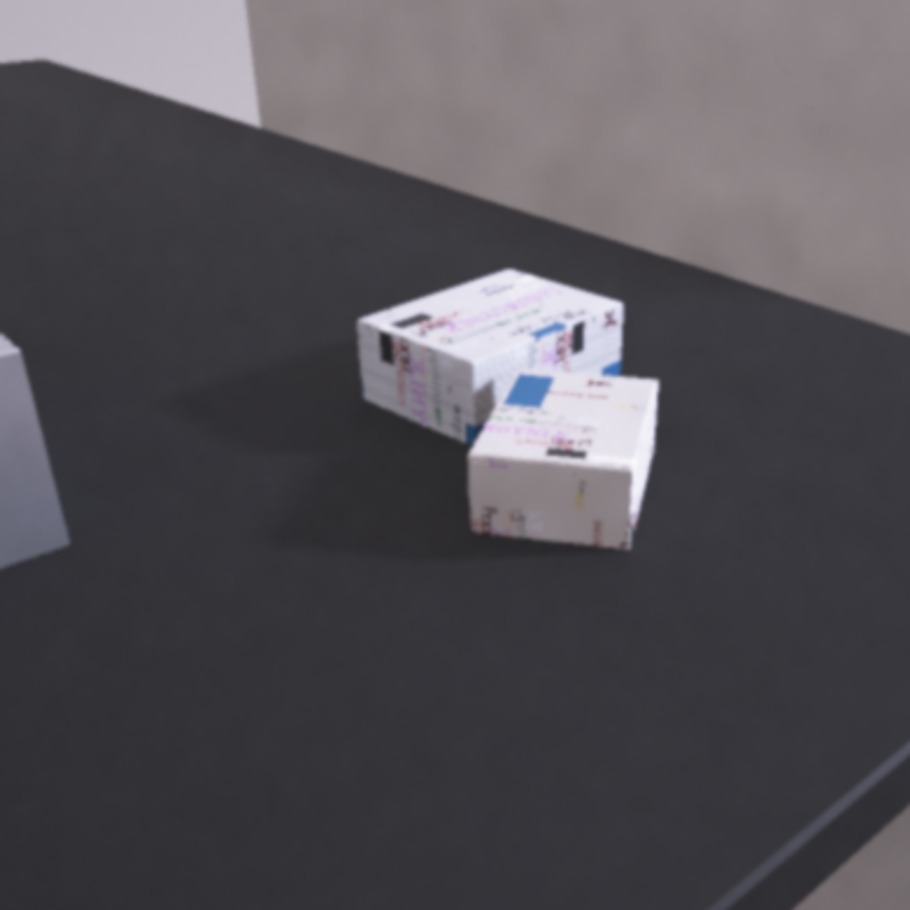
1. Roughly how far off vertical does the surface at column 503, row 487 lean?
About 0 degrees
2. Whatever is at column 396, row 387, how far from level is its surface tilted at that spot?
About 90 degrees
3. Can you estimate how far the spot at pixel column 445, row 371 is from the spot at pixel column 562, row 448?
About 0.089 meters
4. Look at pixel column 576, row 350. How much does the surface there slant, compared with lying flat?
About 90 degrees
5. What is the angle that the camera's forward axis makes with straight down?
About 63 degrees
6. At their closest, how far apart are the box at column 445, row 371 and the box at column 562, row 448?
About 0.007 meters
